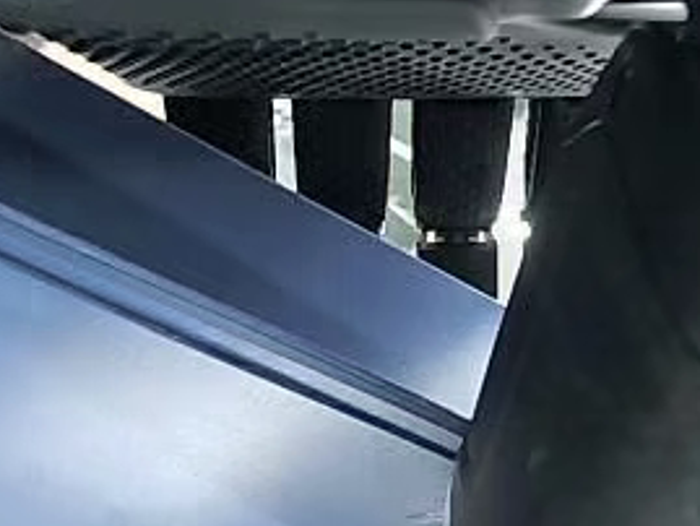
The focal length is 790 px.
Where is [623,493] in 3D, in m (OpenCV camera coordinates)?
(0.024, 0.020, 0.068)

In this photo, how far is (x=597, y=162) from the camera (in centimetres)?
6.4

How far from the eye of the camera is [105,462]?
0.339 feet

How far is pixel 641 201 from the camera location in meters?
0.060

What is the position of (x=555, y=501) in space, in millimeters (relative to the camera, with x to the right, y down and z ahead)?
(19, 22, 73)

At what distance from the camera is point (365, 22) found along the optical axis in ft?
0.228

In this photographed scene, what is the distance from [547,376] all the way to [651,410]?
1.1 cm

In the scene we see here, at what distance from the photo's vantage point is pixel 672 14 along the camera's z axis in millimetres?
61

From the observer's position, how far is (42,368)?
3.78 inches

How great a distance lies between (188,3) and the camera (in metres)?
0.067

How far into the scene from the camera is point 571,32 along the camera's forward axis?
0.079 m

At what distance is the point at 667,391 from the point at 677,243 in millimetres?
12

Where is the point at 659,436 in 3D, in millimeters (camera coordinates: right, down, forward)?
(25, 14, 63)

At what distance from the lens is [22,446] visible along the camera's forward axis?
0.342 ft
